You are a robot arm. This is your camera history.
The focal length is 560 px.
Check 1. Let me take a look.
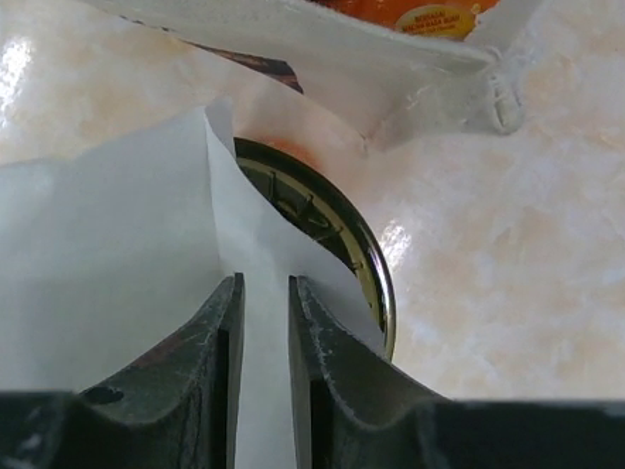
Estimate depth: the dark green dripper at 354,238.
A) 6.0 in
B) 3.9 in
A
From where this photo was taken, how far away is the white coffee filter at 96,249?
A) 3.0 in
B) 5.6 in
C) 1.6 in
B
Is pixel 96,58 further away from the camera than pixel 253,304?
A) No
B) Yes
B
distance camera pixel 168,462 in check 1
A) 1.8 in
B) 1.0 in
A
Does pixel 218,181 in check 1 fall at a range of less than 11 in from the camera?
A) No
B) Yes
B
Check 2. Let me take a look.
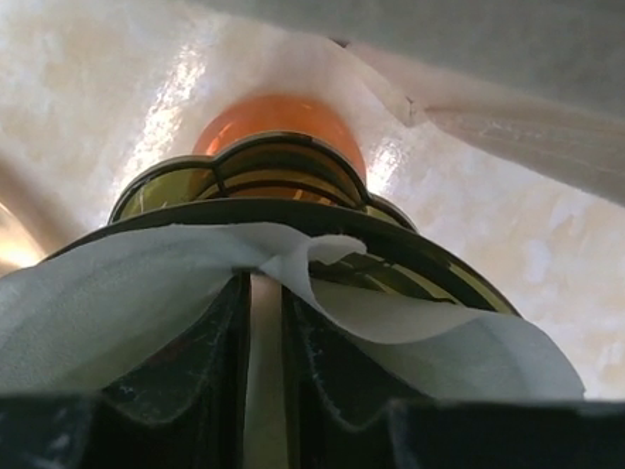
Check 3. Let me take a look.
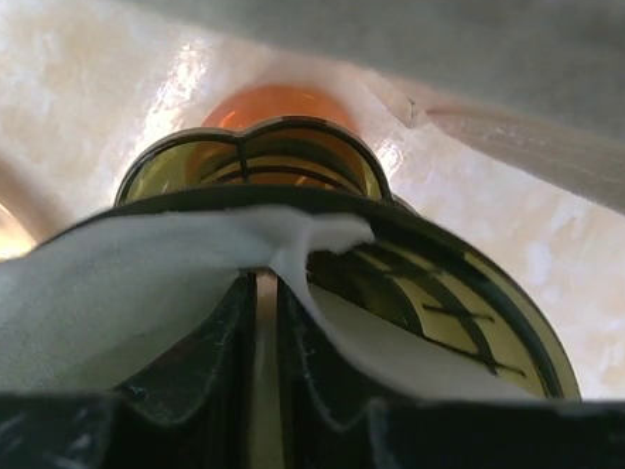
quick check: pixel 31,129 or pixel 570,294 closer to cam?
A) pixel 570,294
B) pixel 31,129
B
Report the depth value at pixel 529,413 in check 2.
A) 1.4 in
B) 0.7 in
A
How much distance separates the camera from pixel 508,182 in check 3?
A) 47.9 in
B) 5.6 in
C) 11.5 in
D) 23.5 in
C
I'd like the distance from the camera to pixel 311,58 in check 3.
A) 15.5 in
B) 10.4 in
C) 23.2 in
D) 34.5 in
B
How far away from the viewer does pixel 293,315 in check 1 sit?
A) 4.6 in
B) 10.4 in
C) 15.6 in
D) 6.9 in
A
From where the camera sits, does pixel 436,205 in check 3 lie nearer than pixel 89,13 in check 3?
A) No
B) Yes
A
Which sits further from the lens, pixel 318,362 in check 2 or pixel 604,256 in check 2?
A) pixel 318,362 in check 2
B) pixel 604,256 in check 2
B
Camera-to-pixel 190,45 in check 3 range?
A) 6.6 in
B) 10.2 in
B
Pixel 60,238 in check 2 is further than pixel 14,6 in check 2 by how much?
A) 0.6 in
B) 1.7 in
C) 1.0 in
B
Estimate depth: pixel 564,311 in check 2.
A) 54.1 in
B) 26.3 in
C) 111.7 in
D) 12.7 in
D
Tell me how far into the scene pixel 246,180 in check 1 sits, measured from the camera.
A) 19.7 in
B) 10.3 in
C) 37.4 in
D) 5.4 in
D
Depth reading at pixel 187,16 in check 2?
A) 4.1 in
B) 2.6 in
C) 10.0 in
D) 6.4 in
C
